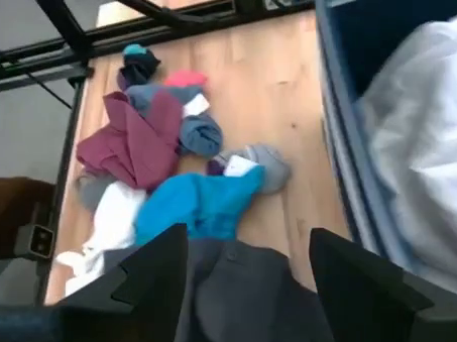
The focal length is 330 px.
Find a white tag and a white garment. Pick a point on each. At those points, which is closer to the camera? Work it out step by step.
White tag: pixel (197, 105), depth ≈ 54.1 cm
White garment: pixel (121, 201), depth ≈ 49.1 cm
Comparison: 49.1 < 54.1
Closer: white garment
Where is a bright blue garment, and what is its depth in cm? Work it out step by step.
Pixel: (202, 201)
Edges: (140, 209), (249, 202)
Size in the image = √((249 - 140)² + (209 - 202)²) = 109 px
Real size ≈ 16.2 cm
Distance = focal length × real size / size in the image = 330 × 16.2 / 109 = 49.0 cm
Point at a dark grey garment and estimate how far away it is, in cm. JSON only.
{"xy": [251, 319], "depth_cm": 33.0}
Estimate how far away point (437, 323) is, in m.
0.054
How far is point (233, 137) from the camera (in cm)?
54.4
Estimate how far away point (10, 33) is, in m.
2.183
